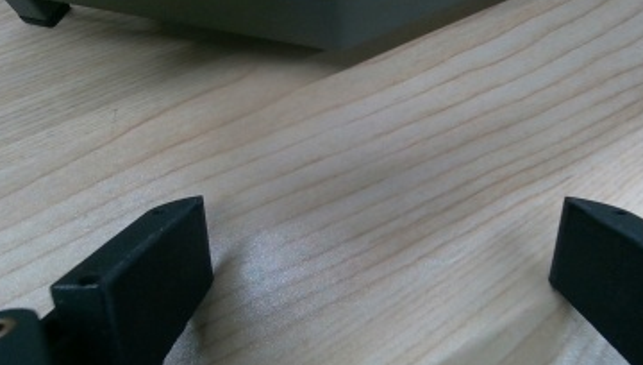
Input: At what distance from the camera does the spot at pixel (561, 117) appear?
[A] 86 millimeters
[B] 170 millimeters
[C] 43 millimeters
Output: B
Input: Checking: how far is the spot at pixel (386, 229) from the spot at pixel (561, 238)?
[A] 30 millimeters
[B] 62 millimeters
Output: B
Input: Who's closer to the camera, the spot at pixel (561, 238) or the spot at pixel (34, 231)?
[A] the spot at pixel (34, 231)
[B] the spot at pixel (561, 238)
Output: B
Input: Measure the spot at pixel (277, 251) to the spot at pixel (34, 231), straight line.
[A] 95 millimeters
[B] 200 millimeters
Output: A
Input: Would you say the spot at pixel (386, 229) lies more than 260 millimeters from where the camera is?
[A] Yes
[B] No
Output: B
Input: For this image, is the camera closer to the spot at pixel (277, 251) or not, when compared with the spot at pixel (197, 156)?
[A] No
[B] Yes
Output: B
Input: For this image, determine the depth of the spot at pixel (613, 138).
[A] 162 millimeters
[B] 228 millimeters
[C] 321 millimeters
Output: A
